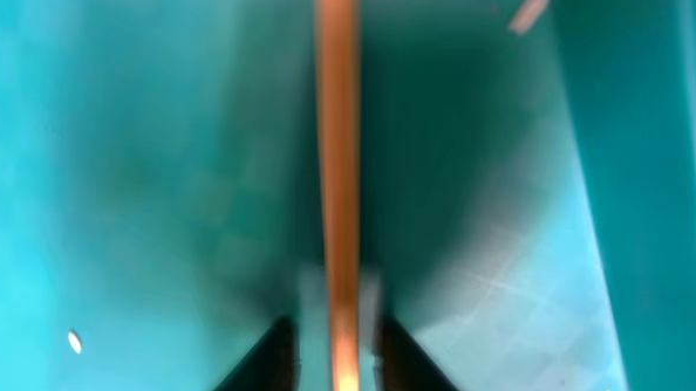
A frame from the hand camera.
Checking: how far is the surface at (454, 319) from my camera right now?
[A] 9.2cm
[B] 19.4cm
A
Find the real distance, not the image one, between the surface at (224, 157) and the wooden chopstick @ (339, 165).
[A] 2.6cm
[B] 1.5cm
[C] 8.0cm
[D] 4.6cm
A
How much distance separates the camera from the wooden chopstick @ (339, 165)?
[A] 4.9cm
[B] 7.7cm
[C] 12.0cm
B
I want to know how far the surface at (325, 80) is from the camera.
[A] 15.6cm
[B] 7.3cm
B
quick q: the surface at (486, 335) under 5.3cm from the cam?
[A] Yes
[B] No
B
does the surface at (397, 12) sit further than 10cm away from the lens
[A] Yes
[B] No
B
